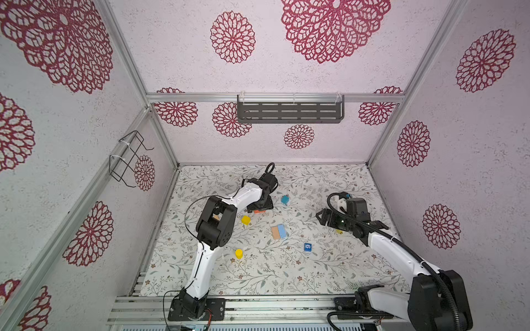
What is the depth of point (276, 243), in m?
0.926
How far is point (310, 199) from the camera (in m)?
1.080
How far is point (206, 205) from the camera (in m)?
0.602
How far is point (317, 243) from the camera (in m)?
0.922
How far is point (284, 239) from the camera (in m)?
0.936
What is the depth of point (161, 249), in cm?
90.3
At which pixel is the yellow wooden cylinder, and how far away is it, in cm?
(238, 253), 86.8 cm
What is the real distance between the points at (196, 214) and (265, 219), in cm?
34.4
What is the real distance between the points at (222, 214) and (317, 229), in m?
0.523
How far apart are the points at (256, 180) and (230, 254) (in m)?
0.360
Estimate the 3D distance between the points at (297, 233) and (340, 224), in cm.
24.4
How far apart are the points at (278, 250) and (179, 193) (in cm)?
60.3
